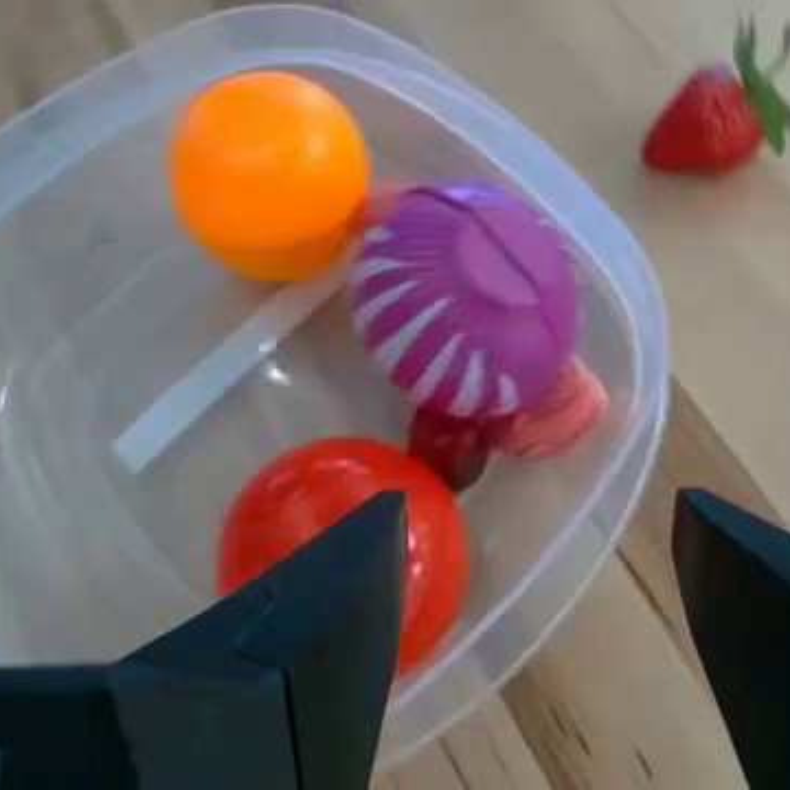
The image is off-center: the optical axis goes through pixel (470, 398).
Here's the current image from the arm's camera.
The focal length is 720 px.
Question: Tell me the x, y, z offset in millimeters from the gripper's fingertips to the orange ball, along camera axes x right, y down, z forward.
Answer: [-61, -73, 61]

